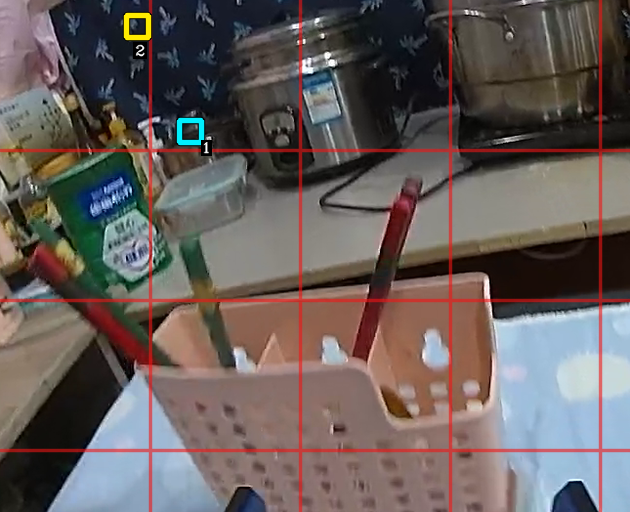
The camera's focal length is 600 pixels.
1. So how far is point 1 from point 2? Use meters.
0.292 m.
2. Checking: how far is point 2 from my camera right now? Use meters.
1.218 m.
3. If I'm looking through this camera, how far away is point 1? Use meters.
1.183 m.
